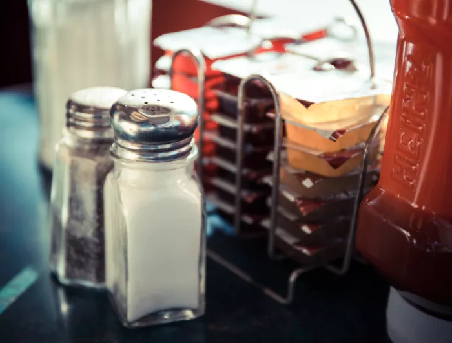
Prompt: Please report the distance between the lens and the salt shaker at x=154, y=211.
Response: About 17.5 in.

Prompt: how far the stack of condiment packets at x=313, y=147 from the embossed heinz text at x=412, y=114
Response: About 2.5 in, straight-line.

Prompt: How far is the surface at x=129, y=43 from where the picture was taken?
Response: That's 23.1 in.

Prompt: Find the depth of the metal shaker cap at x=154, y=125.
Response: About 16.6 in from the camera.

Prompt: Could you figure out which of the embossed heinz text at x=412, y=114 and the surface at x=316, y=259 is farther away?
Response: The surface at x=316, y=259 is the more distant one.

